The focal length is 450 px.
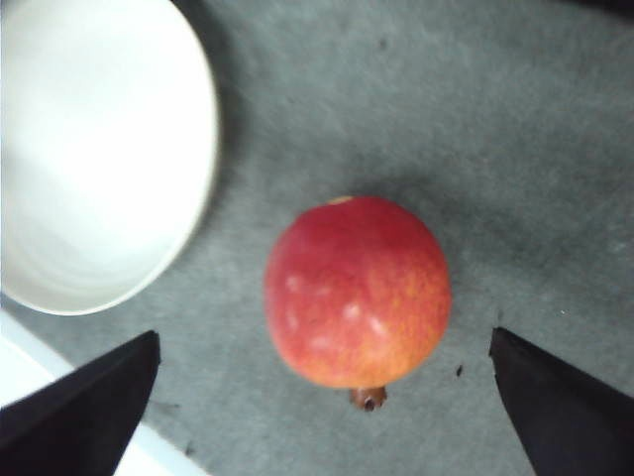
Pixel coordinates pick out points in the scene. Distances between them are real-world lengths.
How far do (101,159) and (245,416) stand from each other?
0.178 metres

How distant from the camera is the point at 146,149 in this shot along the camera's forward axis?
269mm

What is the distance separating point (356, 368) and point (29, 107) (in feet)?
0.928

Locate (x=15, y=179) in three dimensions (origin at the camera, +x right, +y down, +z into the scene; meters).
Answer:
(-0.202, -0.037, 0.293)

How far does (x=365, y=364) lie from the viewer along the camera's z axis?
0.152 meters

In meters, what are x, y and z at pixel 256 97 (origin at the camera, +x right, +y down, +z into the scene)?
(-0.039, -0.078, 0.252)

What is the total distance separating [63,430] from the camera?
79 mm

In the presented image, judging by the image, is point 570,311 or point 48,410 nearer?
point 48,410

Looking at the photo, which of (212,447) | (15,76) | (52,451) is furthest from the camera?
(15,76)

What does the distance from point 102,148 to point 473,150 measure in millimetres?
219

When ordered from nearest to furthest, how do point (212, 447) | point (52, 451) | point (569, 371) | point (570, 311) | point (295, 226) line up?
point (52, 451), point (569, 371), point (295, 226), point (570, 311), point (212, 447)

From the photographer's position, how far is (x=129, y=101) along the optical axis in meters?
0.274

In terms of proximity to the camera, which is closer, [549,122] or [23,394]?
[549,122]

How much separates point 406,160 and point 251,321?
12.3cm

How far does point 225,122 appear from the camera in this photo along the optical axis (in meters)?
0.259

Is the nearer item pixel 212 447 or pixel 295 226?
pixel 295 226

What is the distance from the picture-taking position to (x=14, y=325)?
0.309m

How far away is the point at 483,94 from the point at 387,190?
63mm

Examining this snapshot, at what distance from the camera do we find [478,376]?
0.703 ft

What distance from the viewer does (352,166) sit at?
23.4cm

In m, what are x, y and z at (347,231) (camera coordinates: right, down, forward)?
(0.008, -0.002, 0.166)

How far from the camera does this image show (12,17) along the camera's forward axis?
0.920 feet

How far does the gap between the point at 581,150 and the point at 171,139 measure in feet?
0.699
